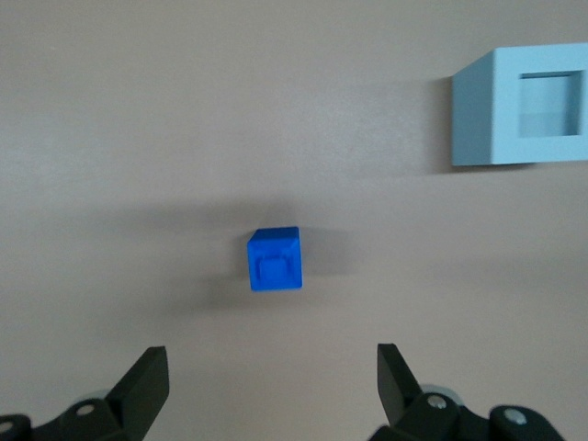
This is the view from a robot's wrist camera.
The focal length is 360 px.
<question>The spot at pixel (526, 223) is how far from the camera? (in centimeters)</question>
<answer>36.6</answer>
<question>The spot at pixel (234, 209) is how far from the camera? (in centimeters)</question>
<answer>36.6</answer>
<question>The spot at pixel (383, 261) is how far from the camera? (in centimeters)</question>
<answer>37.2</answer>
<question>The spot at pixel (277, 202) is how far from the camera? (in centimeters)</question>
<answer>36.5</answer>
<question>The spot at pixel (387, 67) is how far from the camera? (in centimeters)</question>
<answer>34.7</answer>
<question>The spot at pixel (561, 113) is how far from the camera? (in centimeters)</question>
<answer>28.8</answer>
